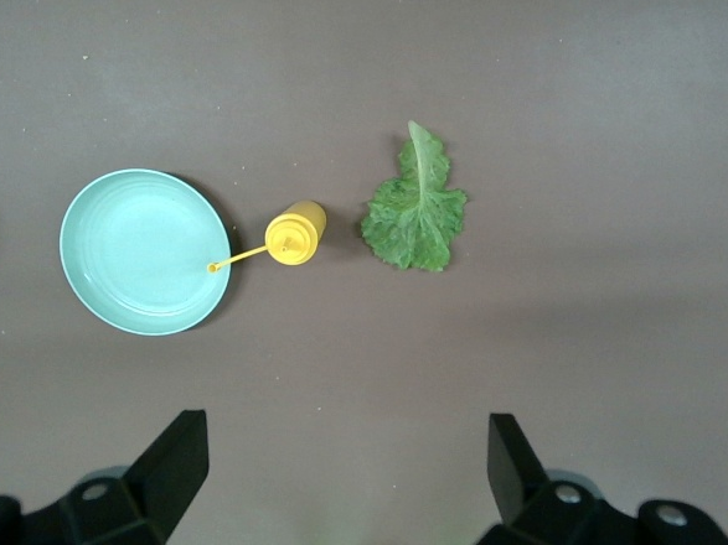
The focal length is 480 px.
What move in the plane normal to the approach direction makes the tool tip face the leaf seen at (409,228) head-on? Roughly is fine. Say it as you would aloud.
four centimetres right; four centimetres up
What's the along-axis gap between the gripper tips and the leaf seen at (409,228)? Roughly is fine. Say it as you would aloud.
forty centimetres
